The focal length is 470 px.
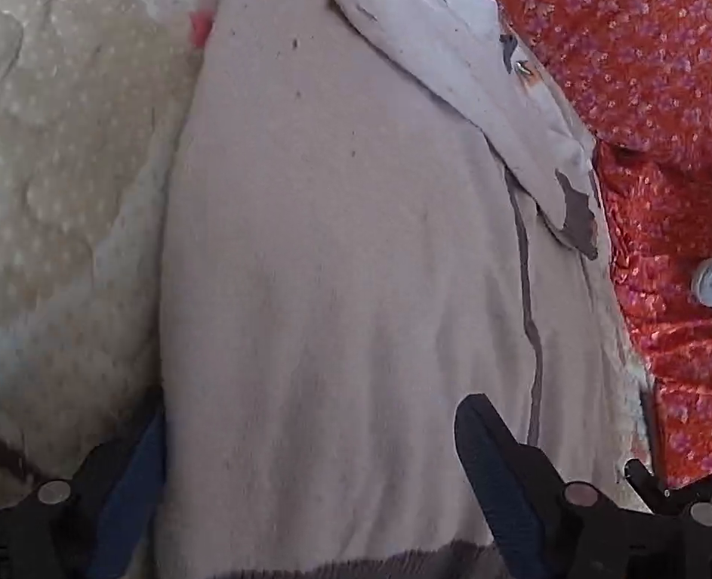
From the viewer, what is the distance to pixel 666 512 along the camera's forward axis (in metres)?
0.253

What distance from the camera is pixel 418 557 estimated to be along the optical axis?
159mm

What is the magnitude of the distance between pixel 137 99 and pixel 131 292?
0.180 ft

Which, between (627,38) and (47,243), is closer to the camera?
(47,243)

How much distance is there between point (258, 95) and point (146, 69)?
0.044m

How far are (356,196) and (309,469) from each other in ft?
0.335

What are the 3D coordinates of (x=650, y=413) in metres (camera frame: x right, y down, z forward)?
(0.448, 0.188, 0.583)

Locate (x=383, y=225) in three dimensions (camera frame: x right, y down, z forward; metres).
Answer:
(0.011, -0.026, 0.185)

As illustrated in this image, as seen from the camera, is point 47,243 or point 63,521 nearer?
point 63,521

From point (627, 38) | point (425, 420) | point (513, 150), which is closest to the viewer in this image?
point (425, 420)

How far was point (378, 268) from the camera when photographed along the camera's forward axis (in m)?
0.174

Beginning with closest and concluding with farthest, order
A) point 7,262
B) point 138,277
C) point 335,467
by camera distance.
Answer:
1. point 7,262
2. point 138,277
3. point 335,467

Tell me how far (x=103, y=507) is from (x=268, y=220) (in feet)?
0.318

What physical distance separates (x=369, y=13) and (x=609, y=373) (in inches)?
17.98

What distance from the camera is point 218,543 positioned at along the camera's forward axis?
0.107 metres

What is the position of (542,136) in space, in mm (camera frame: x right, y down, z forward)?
(183, -146, 408)

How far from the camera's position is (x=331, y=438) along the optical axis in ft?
0.455

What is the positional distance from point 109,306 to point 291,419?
0.196ft

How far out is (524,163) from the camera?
0.309 m

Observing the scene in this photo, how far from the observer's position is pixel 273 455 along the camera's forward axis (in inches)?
4.84

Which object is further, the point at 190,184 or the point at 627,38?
the point at 627,38

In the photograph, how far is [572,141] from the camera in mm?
469

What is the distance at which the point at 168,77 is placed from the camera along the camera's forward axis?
0.121 m
